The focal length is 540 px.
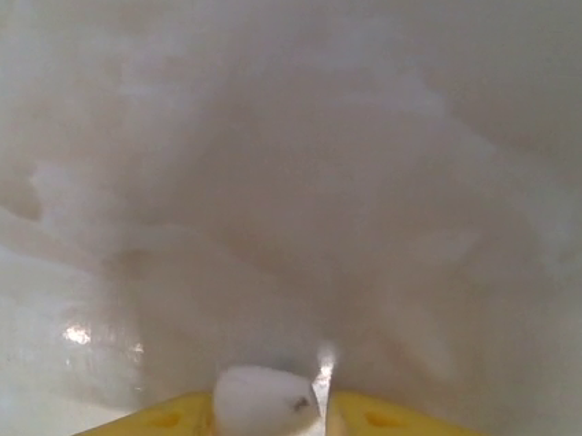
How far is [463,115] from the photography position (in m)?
0.073

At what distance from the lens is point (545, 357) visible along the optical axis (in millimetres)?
85

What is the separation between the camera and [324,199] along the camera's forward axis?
78mm

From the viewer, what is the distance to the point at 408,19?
2.71 inches

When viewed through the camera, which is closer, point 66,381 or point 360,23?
point 360,23

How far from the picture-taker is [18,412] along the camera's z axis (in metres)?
0.096

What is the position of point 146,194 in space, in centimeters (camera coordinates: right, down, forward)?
(-2.2, -0.4, 7.9)

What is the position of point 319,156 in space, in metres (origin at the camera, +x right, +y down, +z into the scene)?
(0.004, -0.009, 0.076)

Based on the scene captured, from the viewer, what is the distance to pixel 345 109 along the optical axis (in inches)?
2.88

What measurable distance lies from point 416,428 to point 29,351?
0.065 m

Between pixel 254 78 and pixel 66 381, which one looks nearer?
pixel 254 78

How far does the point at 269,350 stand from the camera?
0.087 m

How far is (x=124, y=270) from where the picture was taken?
8.4 cm

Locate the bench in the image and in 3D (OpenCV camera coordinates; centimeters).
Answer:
[245,126], at (-0.6, -1.3, 7.5)
